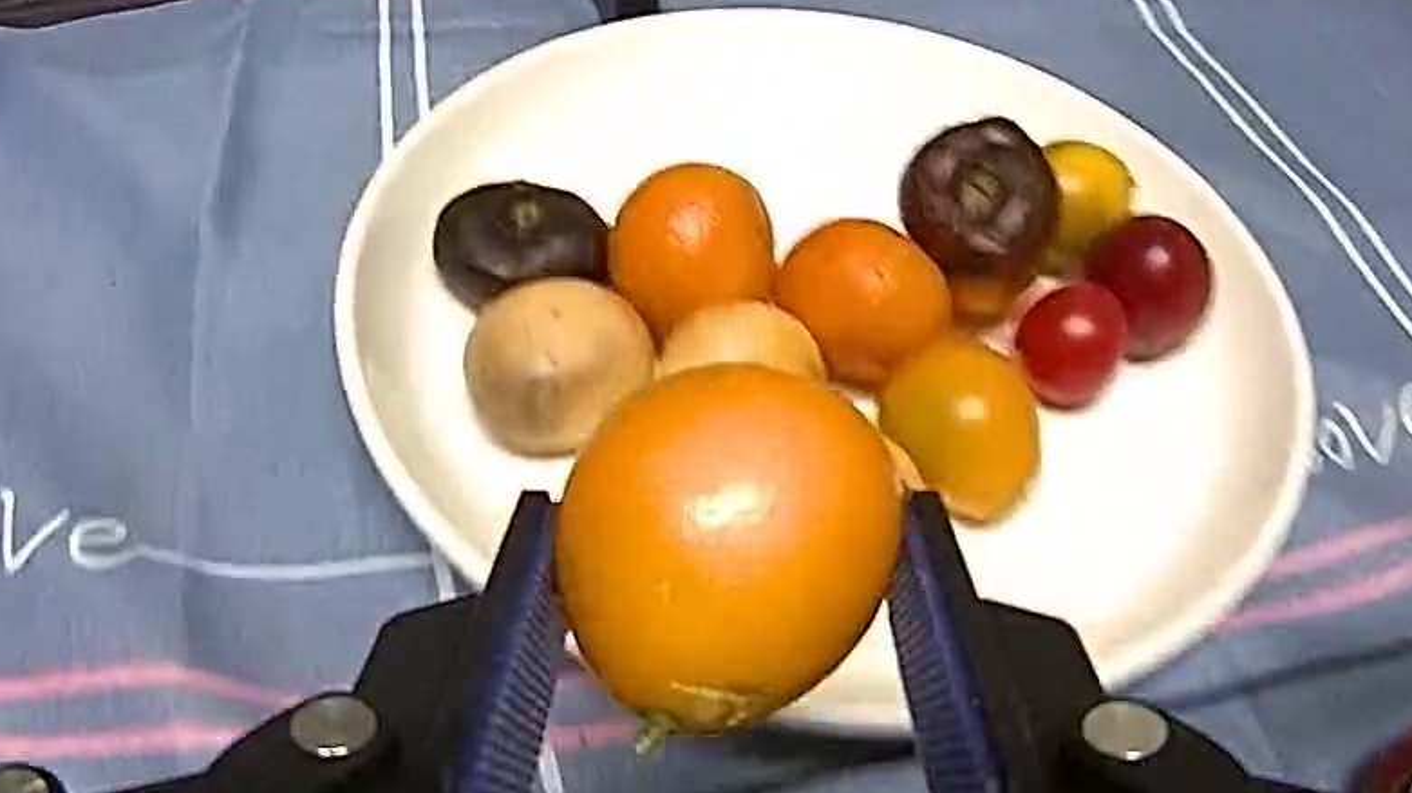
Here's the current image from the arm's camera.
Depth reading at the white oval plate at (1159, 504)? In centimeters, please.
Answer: 26.2 cm
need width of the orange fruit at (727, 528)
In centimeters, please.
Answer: 3.3 cm
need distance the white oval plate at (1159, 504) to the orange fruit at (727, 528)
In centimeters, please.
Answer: 20.1 cm
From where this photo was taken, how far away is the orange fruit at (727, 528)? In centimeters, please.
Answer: 10.0 cm
